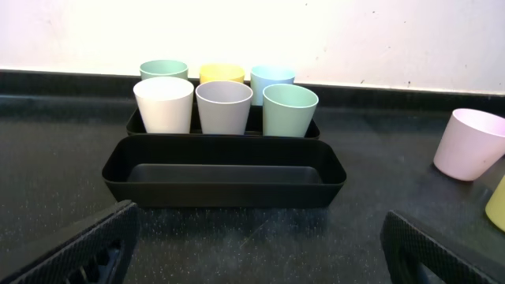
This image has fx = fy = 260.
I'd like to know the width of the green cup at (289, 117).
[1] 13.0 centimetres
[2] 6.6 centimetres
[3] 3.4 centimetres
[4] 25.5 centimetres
[2]
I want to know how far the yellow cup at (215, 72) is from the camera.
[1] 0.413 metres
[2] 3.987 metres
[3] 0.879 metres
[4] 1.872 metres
[1]
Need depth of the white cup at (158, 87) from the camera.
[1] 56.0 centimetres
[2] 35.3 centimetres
[2]
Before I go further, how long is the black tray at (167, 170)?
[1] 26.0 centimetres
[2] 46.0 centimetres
[1]
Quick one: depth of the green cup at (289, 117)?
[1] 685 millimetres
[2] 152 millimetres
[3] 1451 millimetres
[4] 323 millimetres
[4]
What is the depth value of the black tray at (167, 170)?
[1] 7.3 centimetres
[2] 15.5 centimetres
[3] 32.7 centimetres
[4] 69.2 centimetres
[3]
